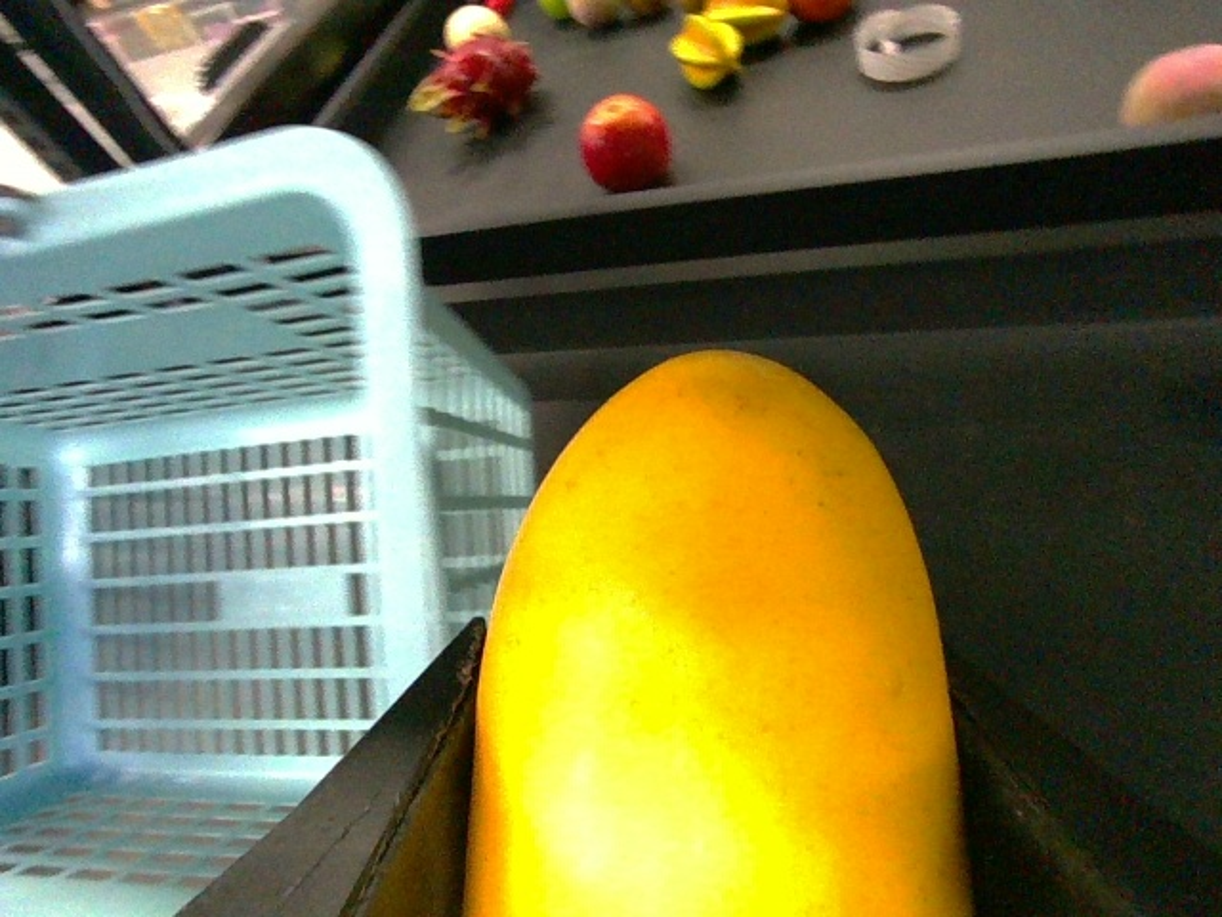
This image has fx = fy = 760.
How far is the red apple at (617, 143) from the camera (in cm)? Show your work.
True span ~ 9.3 cm
Endpoints: (579, 143), (671, 143)
Span in pixels = 671 - 579 = 92 px
Distance = focal length * true span / span in pixels = 760 * 9.3 / 92 = 76.8 cm
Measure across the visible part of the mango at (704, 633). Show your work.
True span ~ 4.5 cm
Endpoints: (489, 633), (940, 633)
Span in pixels = 940 - 489 = 451 px
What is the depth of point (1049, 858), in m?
0.063
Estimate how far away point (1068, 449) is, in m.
0.478
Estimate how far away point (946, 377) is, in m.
0.537
